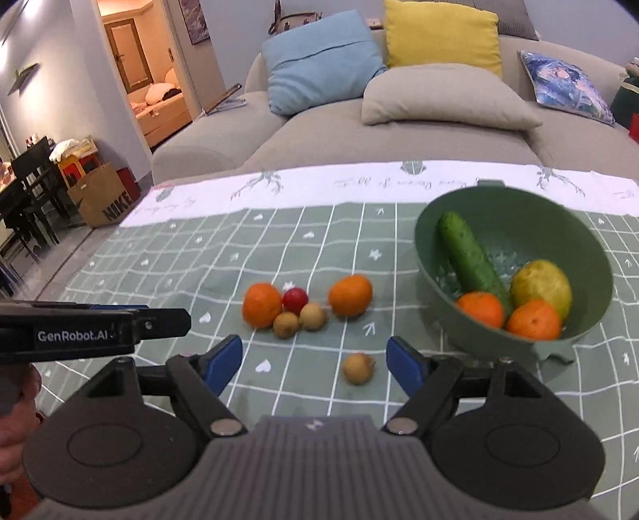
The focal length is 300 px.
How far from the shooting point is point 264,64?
1030 mm

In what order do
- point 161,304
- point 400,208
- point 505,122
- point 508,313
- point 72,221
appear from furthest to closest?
point 72,221 → point 505,122 → point 400,208 → point 161,304 → point 508,313

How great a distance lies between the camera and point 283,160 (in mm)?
646

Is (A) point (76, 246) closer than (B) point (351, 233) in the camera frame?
No

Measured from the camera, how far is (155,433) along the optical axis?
5.0cm

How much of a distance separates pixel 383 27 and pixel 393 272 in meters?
1.152

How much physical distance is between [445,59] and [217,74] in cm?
221.8

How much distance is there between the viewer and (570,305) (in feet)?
0.627

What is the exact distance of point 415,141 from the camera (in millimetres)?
570

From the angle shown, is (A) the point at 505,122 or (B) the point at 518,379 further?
(A) the point at 505,122

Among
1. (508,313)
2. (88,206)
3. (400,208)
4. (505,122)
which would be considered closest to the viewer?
(508,313)

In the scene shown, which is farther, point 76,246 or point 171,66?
point 171,66

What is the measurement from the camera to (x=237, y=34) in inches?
44.06

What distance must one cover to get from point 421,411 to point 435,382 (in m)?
0.017

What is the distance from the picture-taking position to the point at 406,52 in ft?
2.681

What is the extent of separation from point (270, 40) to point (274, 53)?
9.9 centimetres

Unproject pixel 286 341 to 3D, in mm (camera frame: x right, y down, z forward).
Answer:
(-29, 70, 289)

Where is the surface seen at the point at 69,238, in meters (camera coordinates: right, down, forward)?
(-2.060, -0.258, 1.863)

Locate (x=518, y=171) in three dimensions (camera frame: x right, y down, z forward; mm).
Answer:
(374, -181, 435)

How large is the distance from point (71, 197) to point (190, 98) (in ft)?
5.067

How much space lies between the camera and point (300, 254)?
1.243 ft

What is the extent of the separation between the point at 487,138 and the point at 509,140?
0.206 ft

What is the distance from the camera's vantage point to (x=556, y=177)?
0.402 meters
